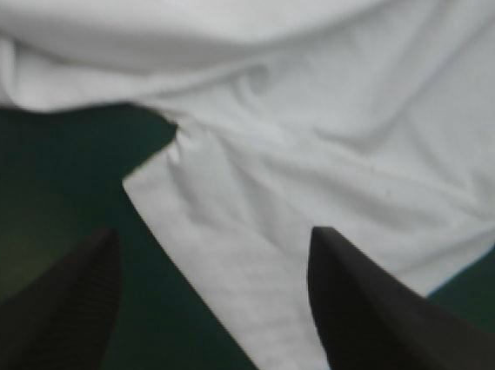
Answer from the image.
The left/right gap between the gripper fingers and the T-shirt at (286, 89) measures 49 mm to the right.
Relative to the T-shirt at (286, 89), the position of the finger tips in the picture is lower.
